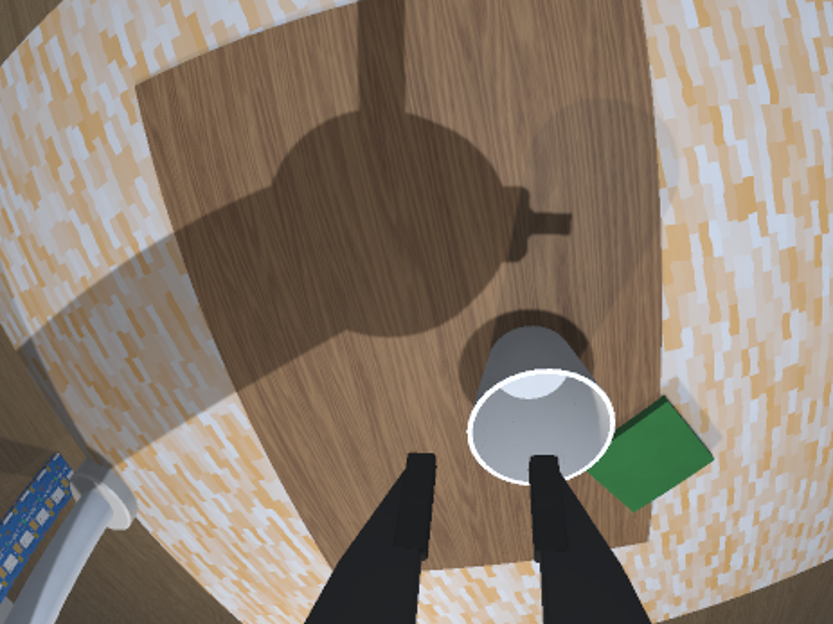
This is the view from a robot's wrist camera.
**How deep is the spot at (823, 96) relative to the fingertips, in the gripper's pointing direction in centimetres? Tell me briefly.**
Estimated 22.7 cm.

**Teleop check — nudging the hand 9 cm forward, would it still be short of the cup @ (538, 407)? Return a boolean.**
True

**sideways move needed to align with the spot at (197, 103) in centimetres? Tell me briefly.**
That's 19.2 cm left.

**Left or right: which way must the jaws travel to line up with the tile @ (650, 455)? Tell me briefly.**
Right.

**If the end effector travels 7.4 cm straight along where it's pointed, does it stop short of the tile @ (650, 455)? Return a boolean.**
True

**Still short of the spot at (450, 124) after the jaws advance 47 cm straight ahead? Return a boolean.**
False

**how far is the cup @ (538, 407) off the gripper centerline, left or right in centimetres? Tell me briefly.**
Estimate: 3.8 cm right.

